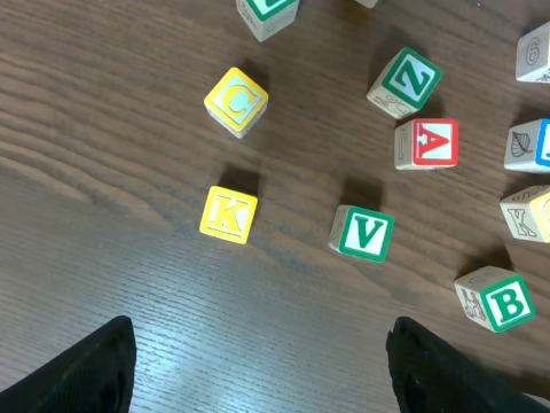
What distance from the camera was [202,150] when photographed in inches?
10.02

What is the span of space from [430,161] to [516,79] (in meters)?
0.103

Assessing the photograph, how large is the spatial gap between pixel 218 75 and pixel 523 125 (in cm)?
20.9

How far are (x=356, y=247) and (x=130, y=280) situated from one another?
0.154m

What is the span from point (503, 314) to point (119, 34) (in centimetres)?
31.3

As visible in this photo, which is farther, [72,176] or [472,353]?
[472,353]

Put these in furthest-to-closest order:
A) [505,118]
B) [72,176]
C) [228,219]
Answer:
[505,118] → [72,176] → [228,219]

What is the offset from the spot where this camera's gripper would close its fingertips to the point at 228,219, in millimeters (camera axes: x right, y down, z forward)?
(-24, -26, 132)

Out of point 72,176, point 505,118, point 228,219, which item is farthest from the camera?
point 505,118

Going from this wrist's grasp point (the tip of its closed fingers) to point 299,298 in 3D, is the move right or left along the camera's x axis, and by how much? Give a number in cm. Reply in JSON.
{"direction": "right", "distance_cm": 2.2}

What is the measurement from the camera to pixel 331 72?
0.853 ft

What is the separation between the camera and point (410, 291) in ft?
0.876

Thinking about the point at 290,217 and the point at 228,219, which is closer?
the point at 228,219

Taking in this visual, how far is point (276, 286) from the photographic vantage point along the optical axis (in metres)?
0.260

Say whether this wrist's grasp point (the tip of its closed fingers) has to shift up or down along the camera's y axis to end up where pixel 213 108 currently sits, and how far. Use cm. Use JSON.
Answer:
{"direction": "up", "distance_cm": 9.3}

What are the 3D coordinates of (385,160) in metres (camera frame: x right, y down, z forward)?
(0.077, -0.032, 0.264)

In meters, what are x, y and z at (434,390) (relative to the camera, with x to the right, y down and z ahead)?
(0.031, 0.036, 0.073)

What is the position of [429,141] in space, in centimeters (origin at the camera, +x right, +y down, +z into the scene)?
(9.6, -4.0, 23.5)

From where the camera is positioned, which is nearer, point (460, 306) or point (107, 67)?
point (107, 67)

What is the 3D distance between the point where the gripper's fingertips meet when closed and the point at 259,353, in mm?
179

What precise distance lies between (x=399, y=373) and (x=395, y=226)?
0.185 metres

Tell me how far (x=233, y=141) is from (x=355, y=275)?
127mm

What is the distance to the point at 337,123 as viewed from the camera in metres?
0.261

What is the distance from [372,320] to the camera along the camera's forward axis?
0.265m

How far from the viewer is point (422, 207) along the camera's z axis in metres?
0.266

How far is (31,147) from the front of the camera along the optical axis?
24.6 centimetres

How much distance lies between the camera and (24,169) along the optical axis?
246 millimetres
